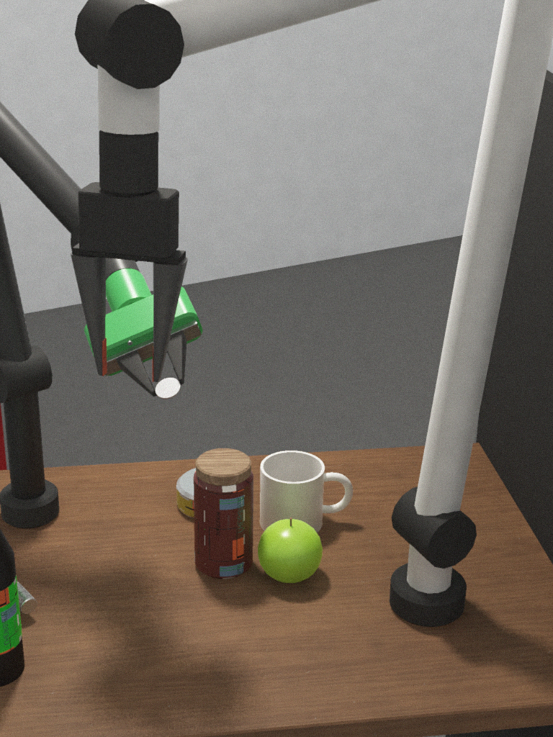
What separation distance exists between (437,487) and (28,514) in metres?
0.518

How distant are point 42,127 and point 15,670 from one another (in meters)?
2.858

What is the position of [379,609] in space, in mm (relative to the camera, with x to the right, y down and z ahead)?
(115, 271, 1330)

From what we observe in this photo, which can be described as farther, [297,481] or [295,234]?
[295,234]

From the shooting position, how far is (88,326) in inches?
39.95

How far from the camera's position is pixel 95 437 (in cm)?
327.1

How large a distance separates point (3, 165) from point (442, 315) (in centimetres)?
154.8

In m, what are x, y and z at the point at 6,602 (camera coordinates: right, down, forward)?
(-0.267, 0.231, 1.170)

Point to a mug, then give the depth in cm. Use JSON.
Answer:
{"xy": [297, 494], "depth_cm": 142.4}

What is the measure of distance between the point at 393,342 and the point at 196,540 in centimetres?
256.7

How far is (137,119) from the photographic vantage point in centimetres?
93.0

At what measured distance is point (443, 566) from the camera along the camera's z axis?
1273mm

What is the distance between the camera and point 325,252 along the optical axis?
4541mm

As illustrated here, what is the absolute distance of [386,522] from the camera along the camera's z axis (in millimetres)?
1491

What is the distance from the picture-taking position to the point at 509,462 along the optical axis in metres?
1.553

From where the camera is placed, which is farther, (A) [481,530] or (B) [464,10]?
(B) [464,10]

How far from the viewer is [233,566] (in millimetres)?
1365

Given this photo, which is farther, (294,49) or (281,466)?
(294,49)
